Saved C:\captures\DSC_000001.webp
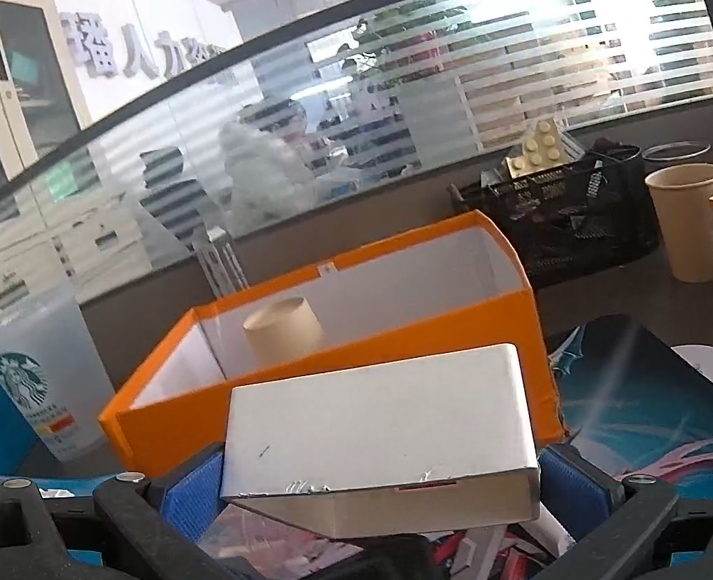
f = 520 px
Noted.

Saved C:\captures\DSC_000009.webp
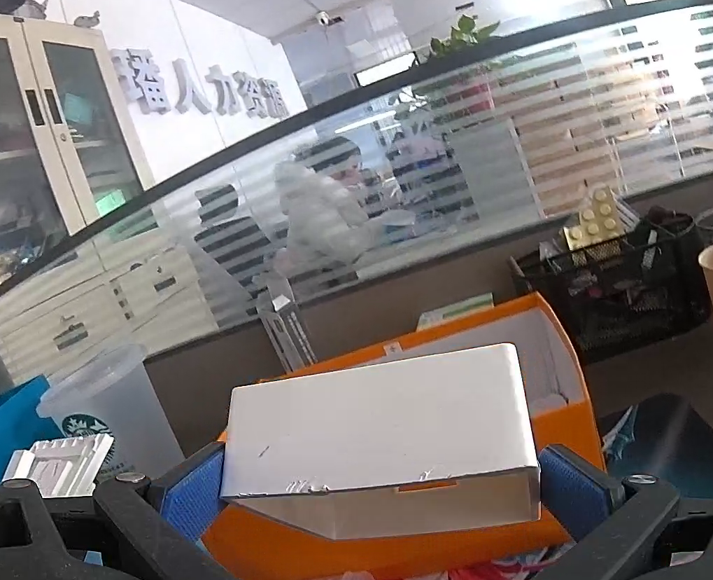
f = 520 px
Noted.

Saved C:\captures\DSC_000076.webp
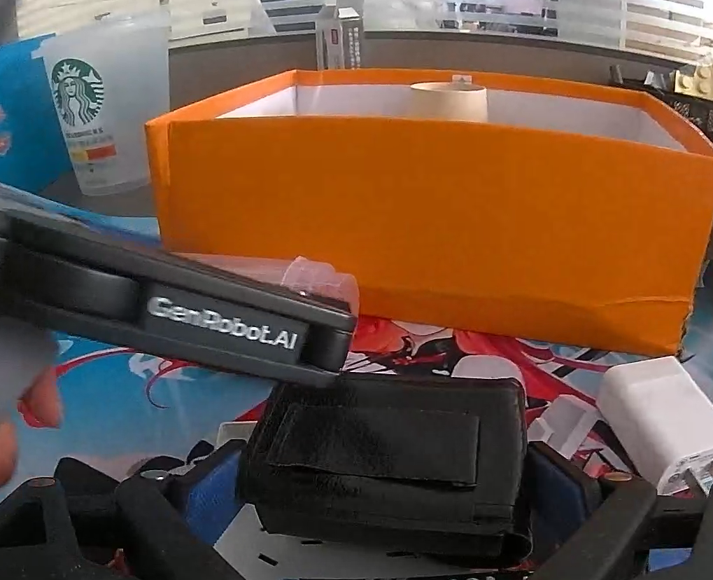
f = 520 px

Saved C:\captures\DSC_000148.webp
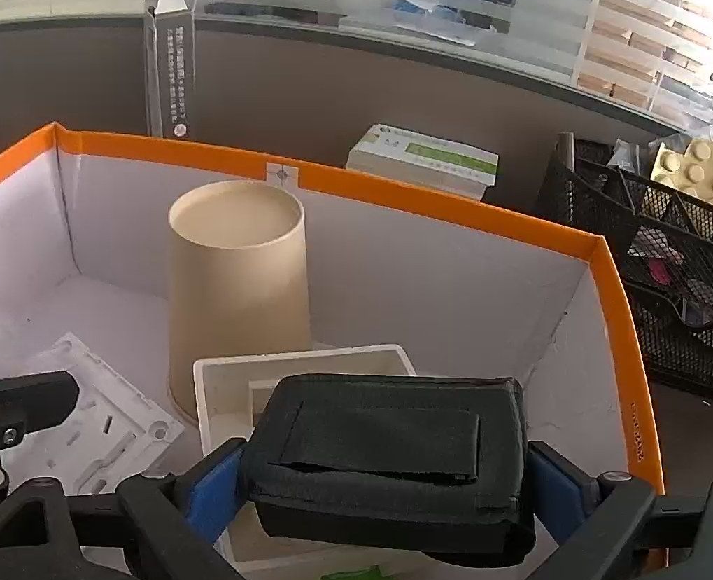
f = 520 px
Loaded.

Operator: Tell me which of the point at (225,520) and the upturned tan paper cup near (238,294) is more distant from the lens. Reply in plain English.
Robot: Between the point at (225,520) and the upturned tan paper cup near (238,294), the object deeper in the scene is the upturned tan paper cup near (238,294).
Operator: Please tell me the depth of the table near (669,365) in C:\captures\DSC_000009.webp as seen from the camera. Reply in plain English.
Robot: Looking through the camera, the table near (669,365) in C:\captures\DSC_000009.webp is about 427 mm away.
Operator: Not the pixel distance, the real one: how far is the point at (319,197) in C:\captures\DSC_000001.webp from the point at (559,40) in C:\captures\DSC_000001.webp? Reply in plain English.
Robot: The distance separating the point at (319,197) in C:\captures\DSC_000001.webp and the point at (559,40) in C:\captures\DSC_000001.webp is roughly 340 mm.
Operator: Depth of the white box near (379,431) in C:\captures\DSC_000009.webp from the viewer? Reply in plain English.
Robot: The range from the camera to the white box near (379,431) in C:\captures\DSC_000009.webp is 115 mm.
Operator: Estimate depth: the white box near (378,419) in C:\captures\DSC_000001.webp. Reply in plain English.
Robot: The white box near (378,419) in C:\captures\DSC_000001.webp appears at a camera distance of 118 mm.
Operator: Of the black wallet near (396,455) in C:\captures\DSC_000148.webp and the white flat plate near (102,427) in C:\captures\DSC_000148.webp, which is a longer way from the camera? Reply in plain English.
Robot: Of the black wallet near (396,455) in C:\captures\DSC_000148.webp and the white flat plate near (102,427) in C:\captures\DSC_000148.webp, the more remote from the camera is the white flat plate.
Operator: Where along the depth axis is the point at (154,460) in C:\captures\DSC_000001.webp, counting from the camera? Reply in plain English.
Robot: The camera sees the point at (154,460) in C:\captures\DSC_000001.webp at a depth of 311 mm.
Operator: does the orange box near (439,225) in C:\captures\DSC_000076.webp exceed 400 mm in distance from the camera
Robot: Nope.
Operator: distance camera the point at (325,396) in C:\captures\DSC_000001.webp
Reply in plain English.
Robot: The point at (325,396) in C:\captures\DSC_000001.webp appears at a camera distance of 126 mm.
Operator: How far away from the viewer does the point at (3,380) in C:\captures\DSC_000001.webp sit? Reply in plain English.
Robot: The point at (3,380) in C:\captures\DSC_000001.webp lies at roughly 485 mm from the camera.
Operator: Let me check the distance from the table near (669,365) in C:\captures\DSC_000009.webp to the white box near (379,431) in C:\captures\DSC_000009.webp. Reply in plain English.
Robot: The actual distance between the table near (669,365) in C:\captures\DSC_000009.webp and the white box near (379,431) in C:\captures\DSC_000009.webp is close to 427 mm.
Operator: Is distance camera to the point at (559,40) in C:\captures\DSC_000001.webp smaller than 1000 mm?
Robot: Yep.
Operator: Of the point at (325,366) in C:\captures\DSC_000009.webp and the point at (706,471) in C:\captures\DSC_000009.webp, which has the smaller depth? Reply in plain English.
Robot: Depth-wise, of the point at (325,366) in C:\captures\DSC_000009.webp and the point at (706,471) in C:\captures\DSC_000009.webp, the nearer is the point at (706,471) in C:\captures\DSC_000009.webp.
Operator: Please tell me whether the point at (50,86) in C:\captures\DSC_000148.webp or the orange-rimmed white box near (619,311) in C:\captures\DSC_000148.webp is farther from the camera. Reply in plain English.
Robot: Of the point at (50,86) in C:\captures\DSC_000148.webp and the orange-rimmed white box near (619,311) in C:\captures\DSC_000148.webp, the more remote from the camera is the point at (50,86) in C:\captures\DSC_000148.webp.
